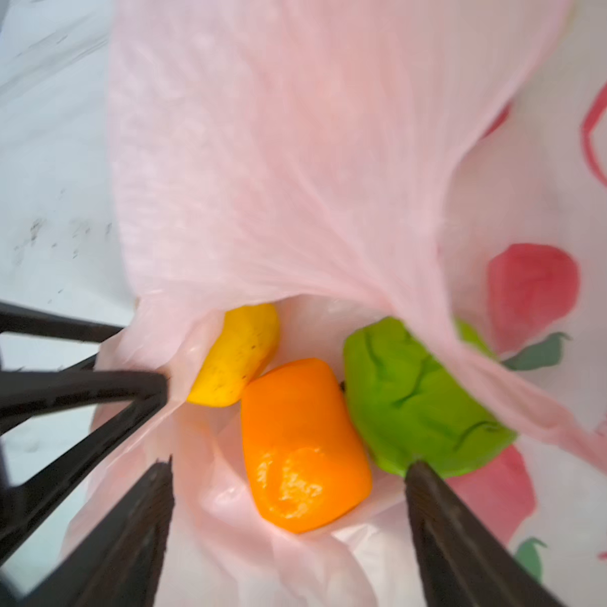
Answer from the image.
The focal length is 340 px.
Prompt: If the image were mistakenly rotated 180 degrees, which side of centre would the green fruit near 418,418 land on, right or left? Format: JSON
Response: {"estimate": "left"}

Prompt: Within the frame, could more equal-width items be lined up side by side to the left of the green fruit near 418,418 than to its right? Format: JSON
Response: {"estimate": "yes"}

